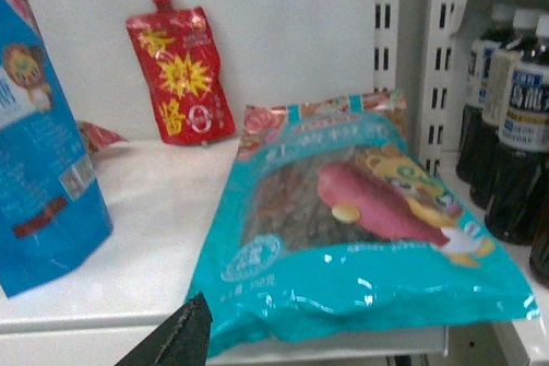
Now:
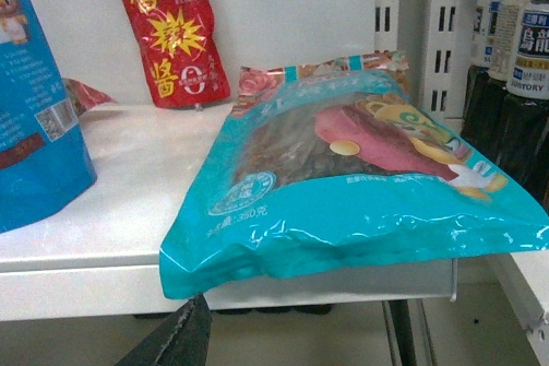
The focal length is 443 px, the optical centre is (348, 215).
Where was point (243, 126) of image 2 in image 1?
[250, 172]
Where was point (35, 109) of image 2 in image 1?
[58, 171]
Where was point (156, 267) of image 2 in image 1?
hidden
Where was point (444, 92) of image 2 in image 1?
[441, 127]
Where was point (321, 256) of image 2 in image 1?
[325, 322]
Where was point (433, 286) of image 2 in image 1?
[427, 345]
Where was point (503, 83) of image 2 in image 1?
[496, 129]
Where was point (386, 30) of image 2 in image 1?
[385, 68]
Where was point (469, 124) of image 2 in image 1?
[465, 158]
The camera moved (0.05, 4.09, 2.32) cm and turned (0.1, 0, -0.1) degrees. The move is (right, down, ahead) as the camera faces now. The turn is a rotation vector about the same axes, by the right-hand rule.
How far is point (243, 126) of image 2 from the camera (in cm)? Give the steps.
Match in image 1: (250, 172)
Lens distortion: small
Corrected for the turn = (250, 172) rotated by (-0.1, 0, 0.1) degrees = (250, 173)
Parallax in y = 173 − 126 = 47 px
Pixels from centre = 173 − 215 = -42 px
Depth = (focal length × move down − pixels from centre × move ahead) / parallax = (443 × 4.09 − (-42) × 2.32) / 47 = (1811.87 − (-97.44)) / 47 = 1909.31 / 47 = 40.6 cm
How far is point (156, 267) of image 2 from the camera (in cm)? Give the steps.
Match in image 1: hidden, so can't triangulate
Depth ≈ 26.2 cm
